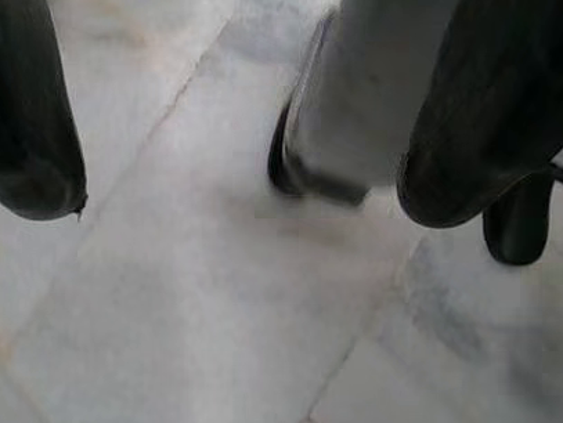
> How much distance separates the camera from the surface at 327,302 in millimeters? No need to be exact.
604
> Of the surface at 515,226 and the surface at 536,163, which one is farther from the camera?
surface at 515,226
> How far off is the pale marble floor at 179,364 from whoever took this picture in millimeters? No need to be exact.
580
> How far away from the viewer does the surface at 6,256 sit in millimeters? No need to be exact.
587
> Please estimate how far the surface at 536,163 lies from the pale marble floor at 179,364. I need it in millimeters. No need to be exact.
549
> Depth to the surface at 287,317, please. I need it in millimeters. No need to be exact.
597
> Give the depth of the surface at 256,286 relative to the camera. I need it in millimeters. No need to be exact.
601
